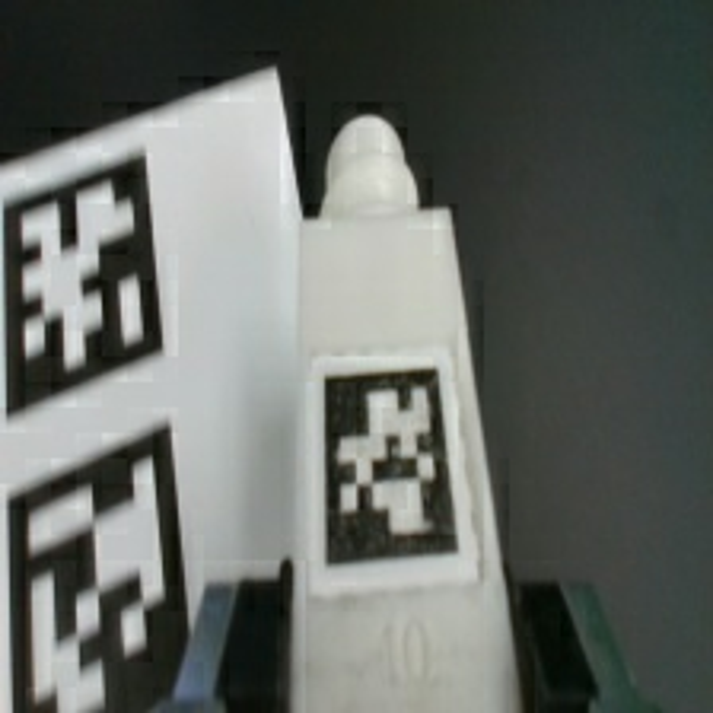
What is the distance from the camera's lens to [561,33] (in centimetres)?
20.3

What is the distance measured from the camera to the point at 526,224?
0.180 metres

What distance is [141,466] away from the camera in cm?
15.3

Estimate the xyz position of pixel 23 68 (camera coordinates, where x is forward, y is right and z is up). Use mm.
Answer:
(188, -127, 60)

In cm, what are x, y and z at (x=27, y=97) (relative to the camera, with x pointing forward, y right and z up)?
(18.5, -12.3, 5.3)

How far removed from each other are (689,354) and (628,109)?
0.194 feet

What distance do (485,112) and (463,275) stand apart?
4.2 centimetres

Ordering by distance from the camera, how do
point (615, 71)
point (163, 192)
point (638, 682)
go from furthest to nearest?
point (615, 71) > point (163, 192) > point (638, 682)

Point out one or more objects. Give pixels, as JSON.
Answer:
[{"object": "held leg", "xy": [380, 291]}, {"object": "white leg", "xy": [396, 383]}]

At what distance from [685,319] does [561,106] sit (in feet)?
0.202

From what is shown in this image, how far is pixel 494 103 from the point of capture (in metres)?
0.193

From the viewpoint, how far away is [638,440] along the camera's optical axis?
0.162 meters

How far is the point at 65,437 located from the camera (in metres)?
0.155

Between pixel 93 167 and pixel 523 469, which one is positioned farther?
pixel 93 167

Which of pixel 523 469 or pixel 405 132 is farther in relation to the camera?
pixel 405 132

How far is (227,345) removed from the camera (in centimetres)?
16.4

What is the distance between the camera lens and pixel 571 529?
15.4 cm
